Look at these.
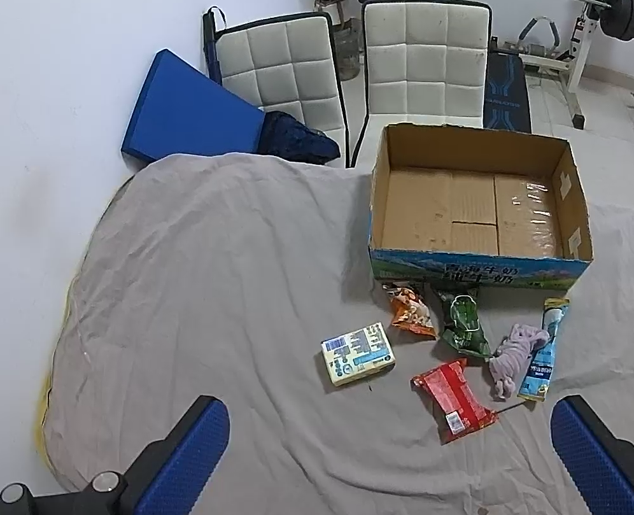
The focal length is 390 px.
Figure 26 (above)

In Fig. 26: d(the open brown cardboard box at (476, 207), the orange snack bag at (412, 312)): 9.8 inches
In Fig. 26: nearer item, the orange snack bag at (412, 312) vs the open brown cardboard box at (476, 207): the orange snack bag
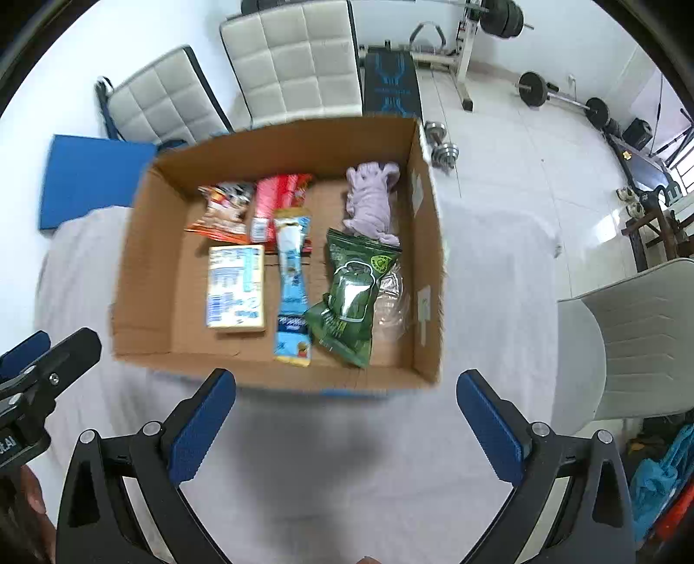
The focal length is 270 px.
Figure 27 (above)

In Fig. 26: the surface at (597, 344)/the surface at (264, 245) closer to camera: the surface at (597, 344)
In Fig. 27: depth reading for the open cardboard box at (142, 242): 10.2 inches
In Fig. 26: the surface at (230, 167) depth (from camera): 31.9 inches
